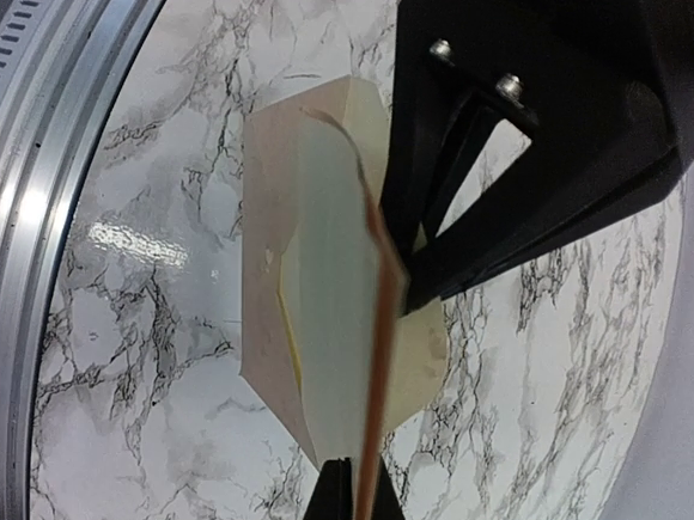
depth reading for the spot at (651, 252) - 45.0 cm
depth of the spot at (584, 158) - 5.8 cm
depth at the spot at (309, 66) - 29.0 cm
camera depth of the spot at (42, 401) - 22.8 cm
the spot at (584, 158) / the spot at (36, 420) distance - 34.0 cm
the spot at (36, 420) depth from viewpoint - 22.5 cm
